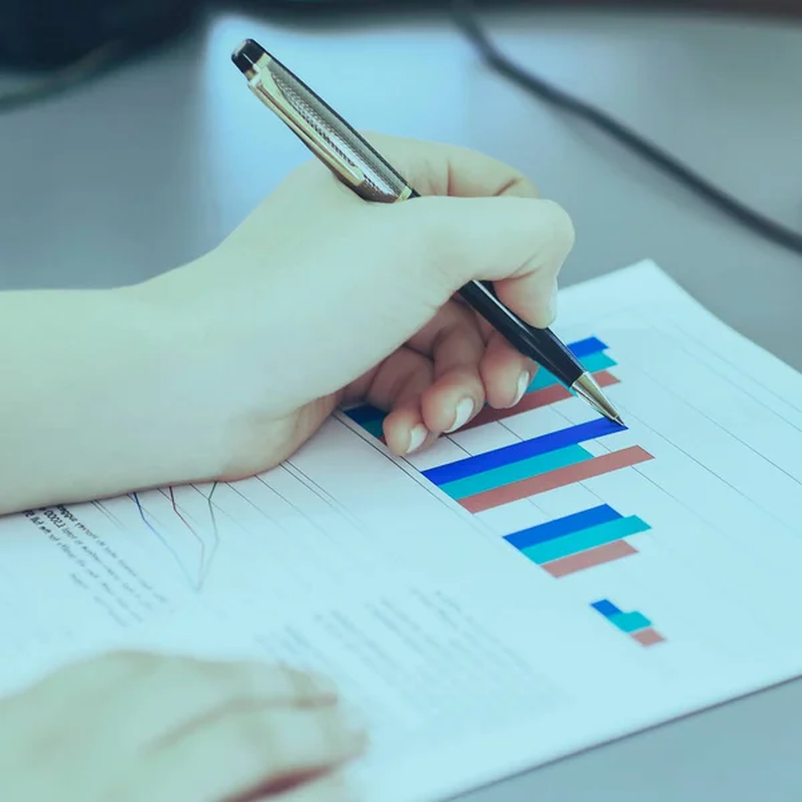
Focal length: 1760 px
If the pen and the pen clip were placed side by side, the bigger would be the pen.
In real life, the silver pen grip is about 5 cm long.
